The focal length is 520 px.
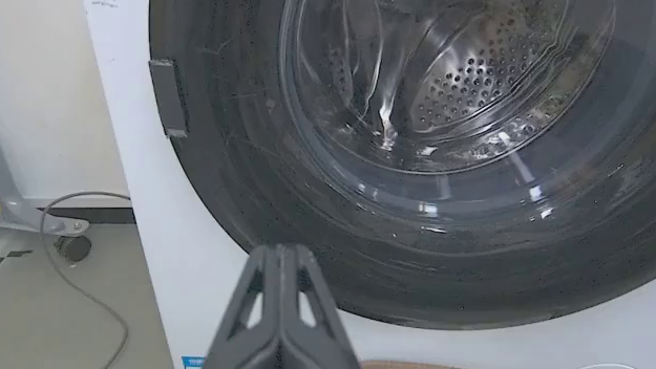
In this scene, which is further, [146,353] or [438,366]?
[146,353]

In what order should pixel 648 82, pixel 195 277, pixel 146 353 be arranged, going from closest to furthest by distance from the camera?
pixel 648 82
pixel 195 277
pixel 146 353

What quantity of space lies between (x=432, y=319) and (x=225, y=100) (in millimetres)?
288

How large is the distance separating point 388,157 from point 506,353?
0.869ft

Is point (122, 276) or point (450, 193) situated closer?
point (450, 193)

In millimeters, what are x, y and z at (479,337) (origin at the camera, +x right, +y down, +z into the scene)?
(163, 167, 559)

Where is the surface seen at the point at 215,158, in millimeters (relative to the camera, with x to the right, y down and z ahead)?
(-97, -22, 438)

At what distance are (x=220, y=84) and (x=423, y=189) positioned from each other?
0.713ft

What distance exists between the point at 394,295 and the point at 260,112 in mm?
214

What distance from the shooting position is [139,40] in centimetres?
41.9

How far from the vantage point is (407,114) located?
0.485m

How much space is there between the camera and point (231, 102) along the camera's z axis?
0.423 m

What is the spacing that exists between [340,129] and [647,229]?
0.917 ft

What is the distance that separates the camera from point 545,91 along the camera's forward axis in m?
0.469

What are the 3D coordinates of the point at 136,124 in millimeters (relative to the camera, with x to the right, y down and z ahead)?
(-170, -53, 451)

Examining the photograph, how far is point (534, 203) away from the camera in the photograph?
19.29 inches

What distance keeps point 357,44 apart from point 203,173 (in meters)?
0.173

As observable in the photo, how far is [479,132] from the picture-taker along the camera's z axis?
1.601ft

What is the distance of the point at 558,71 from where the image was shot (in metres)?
0.460

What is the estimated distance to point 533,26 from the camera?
1.463 ft

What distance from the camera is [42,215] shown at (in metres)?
1.097

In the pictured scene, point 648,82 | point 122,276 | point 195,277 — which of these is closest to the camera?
point 648,82
